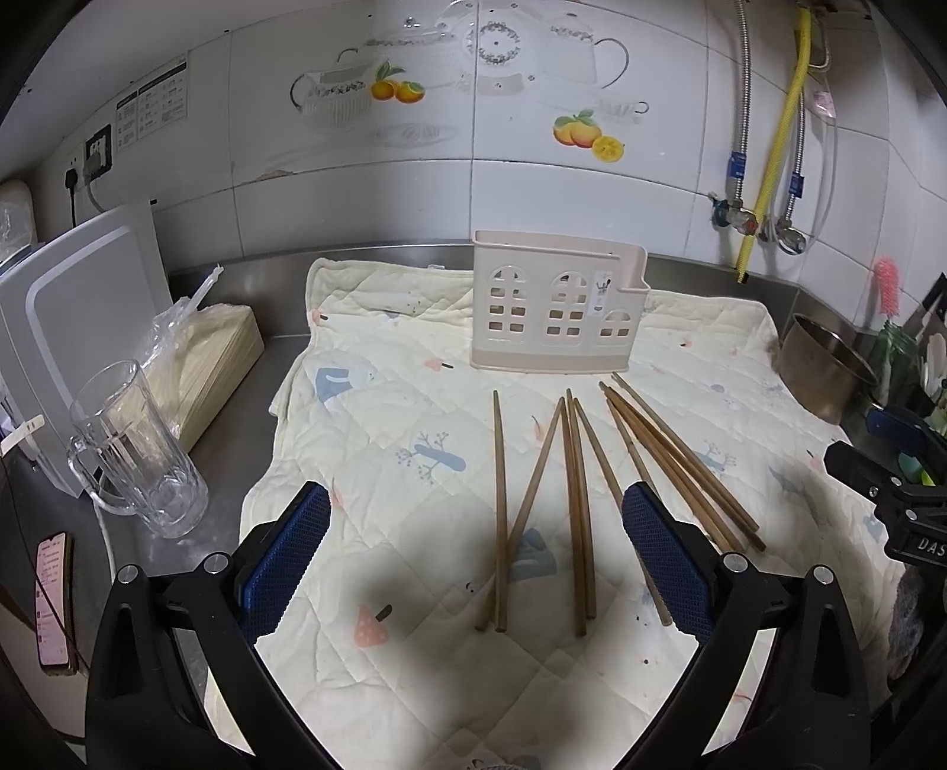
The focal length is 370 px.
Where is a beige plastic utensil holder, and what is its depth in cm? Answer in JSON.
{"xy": [551, 305], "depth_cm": 36.3}
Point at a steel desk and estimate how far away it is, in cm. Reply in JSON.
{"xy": [279, 350], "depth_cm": 44.9}
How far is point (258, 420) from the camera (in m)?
0.338
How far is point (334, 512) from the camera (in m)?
0.250
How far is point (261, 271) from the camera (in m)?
0.421
